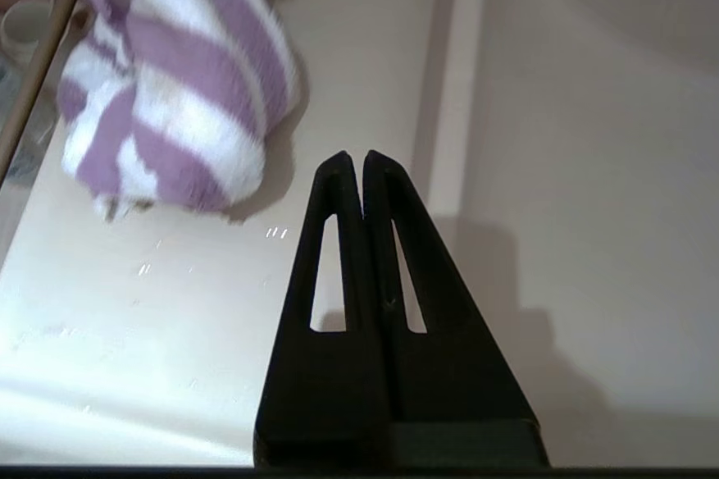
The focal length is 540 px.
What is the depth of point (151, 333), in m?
0.28
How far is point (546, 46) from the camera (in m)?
0.37
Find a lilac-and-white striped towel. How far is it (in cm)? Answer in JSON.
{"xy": [176, 87], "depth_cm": 24.2}
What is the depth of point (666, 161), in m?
0.35
